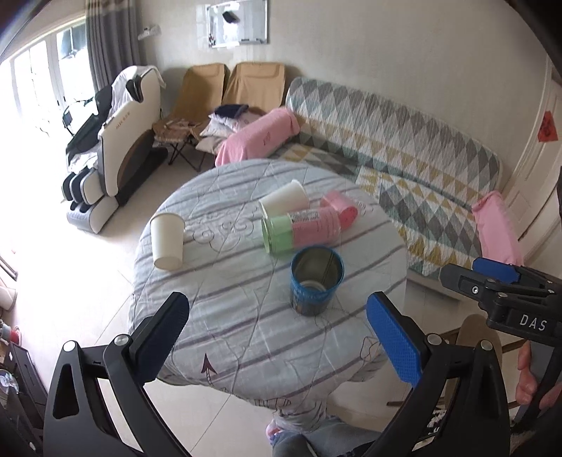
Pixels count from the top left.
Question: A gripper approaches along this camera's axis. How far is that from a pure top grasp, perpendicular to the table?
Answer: 41 degrees

